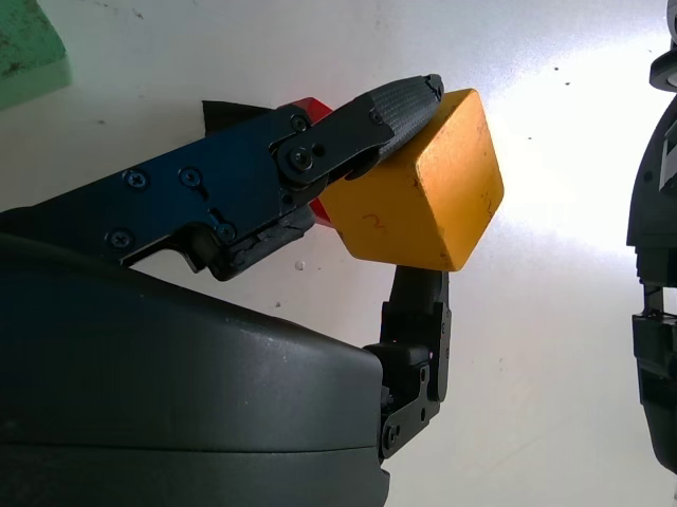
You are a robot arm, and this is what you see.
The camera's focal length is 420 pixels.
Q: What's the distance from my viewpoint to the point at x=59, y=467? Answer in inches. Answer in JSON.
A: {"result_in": 1.9}
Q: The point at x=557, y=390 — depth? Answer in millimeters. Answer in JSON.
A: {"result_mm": 406}
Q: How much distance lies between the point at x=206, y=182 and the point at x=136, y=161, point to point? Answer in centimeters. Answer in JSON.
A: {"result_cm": 13.8}
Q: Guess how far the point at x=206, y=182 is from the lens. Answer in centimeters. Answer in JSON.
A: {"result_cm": 8.1}
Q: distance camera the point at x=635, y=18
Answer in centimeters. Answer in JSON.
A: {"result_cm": 35.4}
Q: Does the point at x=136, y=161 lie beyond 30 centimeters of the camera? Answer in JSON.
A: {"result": false}
